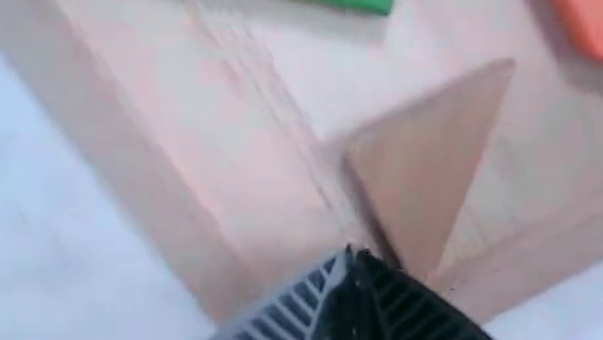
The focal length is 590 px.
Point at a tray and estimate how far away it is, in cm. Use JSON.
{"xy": [68, 94], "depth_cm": 10.8}
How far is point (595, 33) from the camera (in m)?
0.10
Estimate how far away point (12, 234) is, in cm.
12.3
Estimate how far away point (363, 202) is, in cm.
12.0
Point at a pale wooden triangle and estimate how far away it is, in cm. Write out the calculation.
Position in the image: (426, 171)
Edge pixels: (359, 128), (474, 174)
Size in the image = √((474 − 359)² + (174 − 128)²) = 124 px
Actual size ≈ 2.5 cm
Distance from the camera = focal length × actual size / size in the image = 590 × 2.5 / 124 = 11.9 cm
